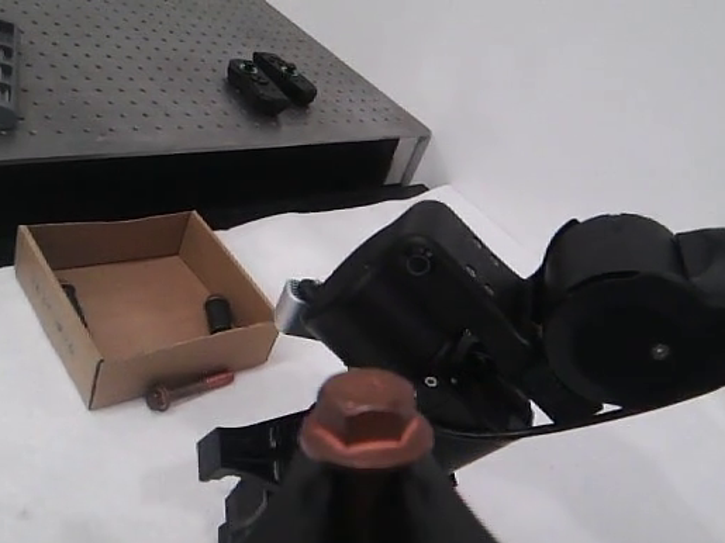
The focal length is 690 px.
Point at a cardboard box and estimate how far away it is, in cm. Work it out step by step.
Pixel: (172, 363)
Opposite edges: (39, 320), (258, 287)
Size in the image = √((258 − 39)² + (320 − 287)²) = 221 px
Physical size ≈ 16.5 cm
Depth = focal length × physical size / size in the image = 690 × 16.5 / 221 = 51.5 cm
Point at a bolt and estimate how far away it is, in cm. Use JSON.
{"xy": [187, 390], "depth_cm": 51.7}
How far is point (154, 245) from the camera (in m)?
0.62
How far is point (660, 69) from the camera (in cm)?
72.3
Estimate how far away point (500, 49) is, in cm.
85.2
